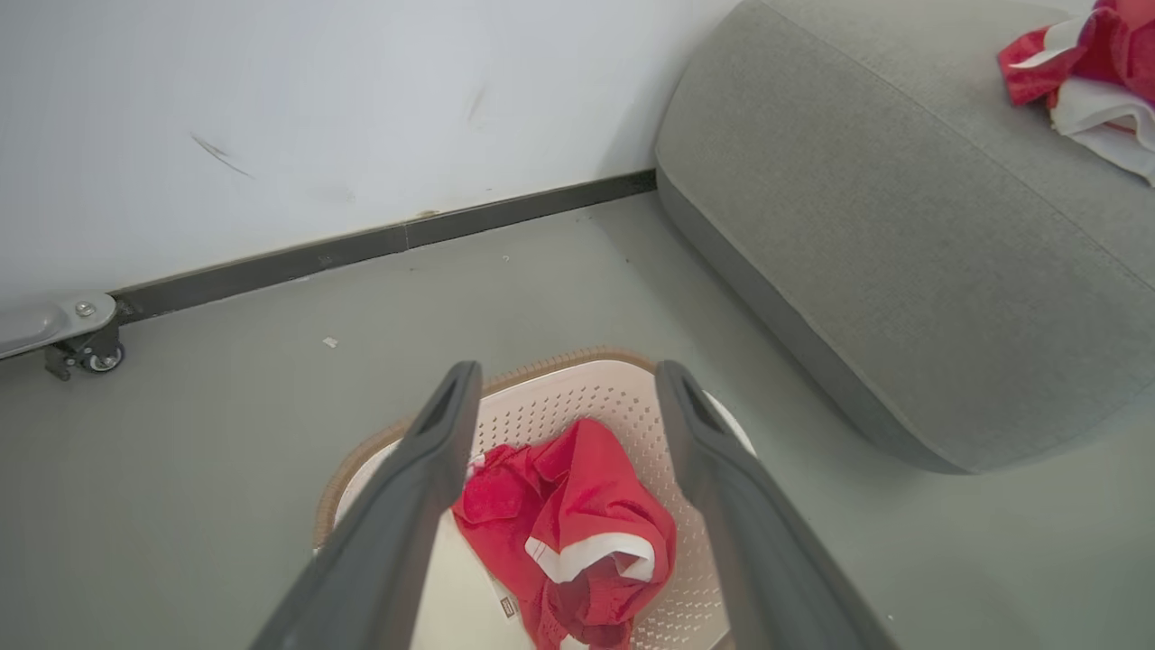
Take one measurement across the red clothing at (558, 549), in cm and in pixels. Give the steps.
Actual size ≈ 14.5 cm
Edge pixels: (505, 585), (647, 490)
Size in the image = √((647 − 505)² + (585 − 490)²) = 171 px
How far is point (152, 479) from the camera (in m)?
0.362
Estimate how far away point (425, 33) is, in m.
0.403
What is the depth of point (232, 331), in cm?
45.9
